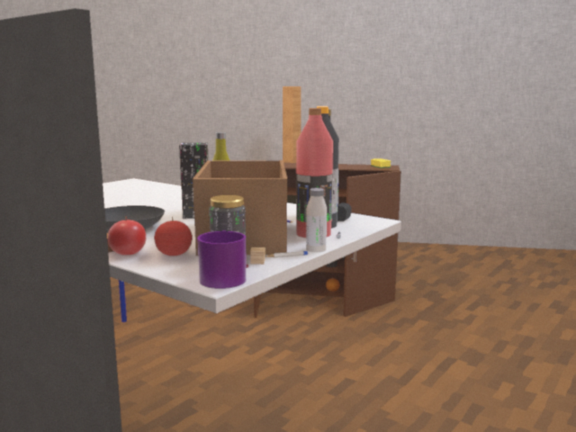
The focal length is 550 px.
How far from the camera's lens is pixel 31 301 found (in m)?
0.879

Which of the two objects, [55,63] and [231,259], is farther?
[231,259]

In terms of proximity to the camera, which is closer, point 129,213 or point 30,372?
point 30,372

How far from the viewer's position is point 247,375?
232.5cm

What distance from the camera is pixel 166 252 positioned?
3.828 feet

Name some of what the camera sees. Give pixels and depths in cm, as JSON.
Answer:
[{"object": "bottle", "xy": [313, 168], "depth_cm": 129.3}, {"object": "charger", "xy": [344, 211], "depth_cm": 148.8}, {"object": "cube", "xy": [257, 256], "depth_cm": 113.4}]

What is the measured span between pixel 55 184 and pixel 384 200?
232.2 centimetres

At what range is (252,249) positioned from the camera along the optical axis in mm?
1143

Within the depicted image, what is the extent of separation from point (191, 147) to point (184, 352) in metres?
1.343

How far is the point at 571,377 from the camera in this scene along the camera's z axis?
2314 millimetres

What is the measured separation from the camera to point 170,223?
1172 millimetres

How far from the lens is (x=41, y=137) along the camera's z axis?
768 mm

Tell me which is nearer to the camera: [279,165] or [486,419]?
[279,165]

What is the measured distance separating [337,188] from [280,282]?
0.406 m

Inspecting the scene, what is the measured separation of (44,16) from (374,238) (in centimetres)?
93.2

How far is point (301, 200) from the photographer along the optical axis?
4.348ft

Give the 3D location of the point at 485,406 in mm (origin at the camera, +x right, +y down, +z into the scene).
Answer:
(761, 733, 2103)

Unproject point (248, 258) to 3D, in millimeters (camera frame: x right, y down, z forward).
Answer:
(-84, 92, 1176)
